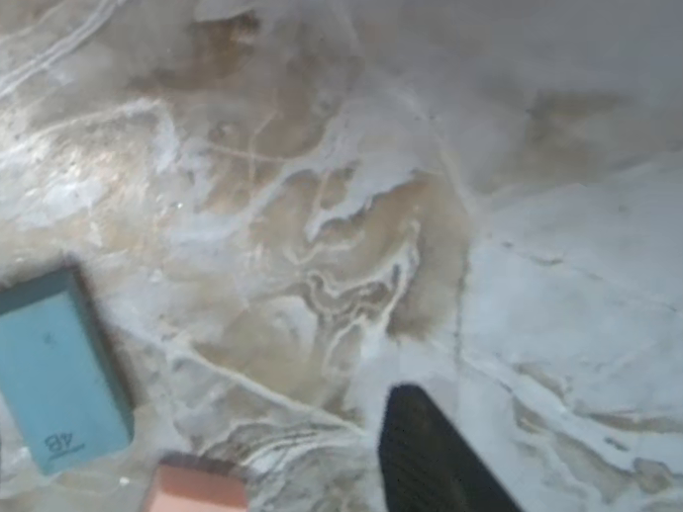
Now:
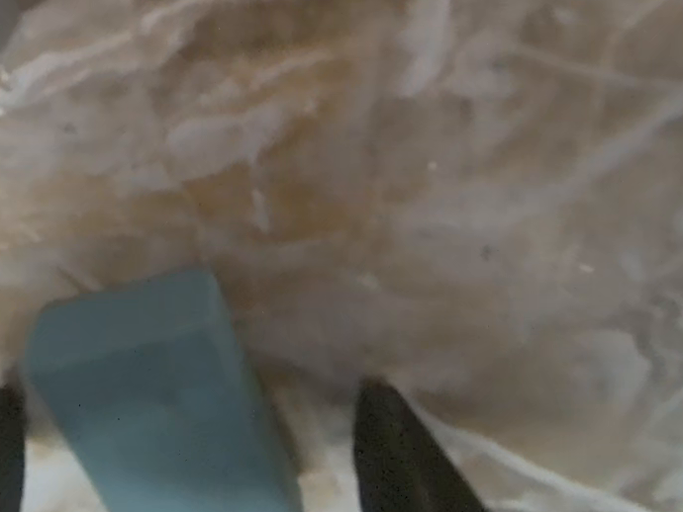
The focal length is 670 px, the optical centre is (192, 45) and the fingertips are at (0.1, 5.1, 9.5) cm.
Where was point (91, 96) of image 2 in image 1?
[6, 176]
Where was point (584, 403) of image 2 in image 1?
[287, 344]
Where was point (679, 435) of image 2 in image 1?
[345, 363]
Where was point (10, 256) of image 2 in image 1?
out of view
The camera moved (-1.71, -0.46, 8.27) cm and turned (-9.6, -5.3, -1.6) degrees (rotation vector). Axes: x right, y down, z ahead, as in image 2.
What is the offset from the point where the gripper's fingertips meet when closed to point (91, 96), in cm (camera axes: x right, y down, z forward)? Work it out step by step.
Same point in image 1: (6, 176)
Lens distortion: small, but non-square pixels can throw off triangulation
Depth by eye ≈ 7.5 cm
Right of the camera = (x - centre x) · depth / focal length = (91 - 192) · 7.5 / 670 = -1.1 cm
Down from the camera = (y - centre y) · depth / focal length = (96 - 45) · 7.5 / 670 = 0.6 cm
Offset = (right, down, depth) - fingertips = (-1.1, 0.6, 7.5) - (0.1, 5.1, 9.5) = (-1.2, -4.5, -2.0) cm
If I closed now, would that point be between the fingertips? no
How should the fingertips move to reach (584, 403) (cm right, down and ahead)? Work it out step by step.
Same point in image 1: (287, 344)
Lens distortion: small
Without the rotation = (287, 344) rotated by (9.6, 5.3, 1.6) degrees = (337, 224)
Shift in x = 337 - 584 = -247 px
Pixels from centre = 337 - 192 = 145 px
Depth = (focal length · move right - pixels from centre · move ahead) / shift = (670 · (-1.71) - 145 · 8.27) / (-247) = (-1145.7 - 1199.15) / (-247) = -2344.85 / (-247) = 9.5 cm
Right of the camera ≈ 5.6 cm
Down from the camera ≈ 4.8 cm
Offset = (right, down, depth) - fingertips = (5.6, 4.8, 9.5) - (0.1, 5.1, 9.5) = (5.5, -0.3, 0.0) cm
If I closed now, would that point be between the fingertips? no
